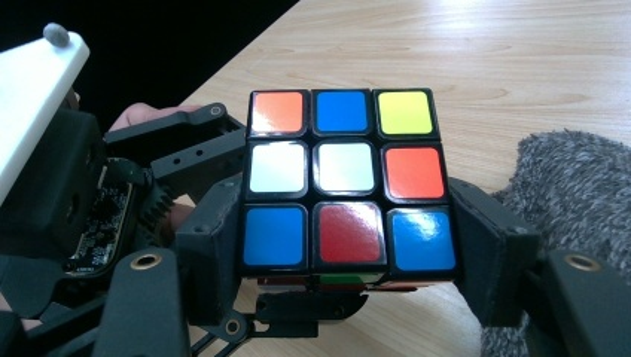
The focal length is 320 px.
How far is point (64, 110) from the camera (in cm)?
9.5
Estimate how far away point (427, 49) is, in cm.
33.6
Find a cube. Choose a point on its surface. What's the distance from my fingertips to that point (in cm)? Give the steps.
Where the fingertips would meet: pixel (340, 197), depth ~ 11.2 cm
Cube: pixel (346, 179), depth ~ 8.9 cm
Ahead = object depth - fingertip depth = 8.9 - 11.2 = -2.3 cm
Right of the fingertips ~ 0.0 cm
Down from the fingertips ~ -0.6 cm
Distance = sqrt(ahead**2 + right**2 + down**2) = sqrt((-2.3)**2 + 0.0**2 + (-0.6)**2) = 2.4 cm
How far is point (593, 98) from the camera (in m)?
0.220
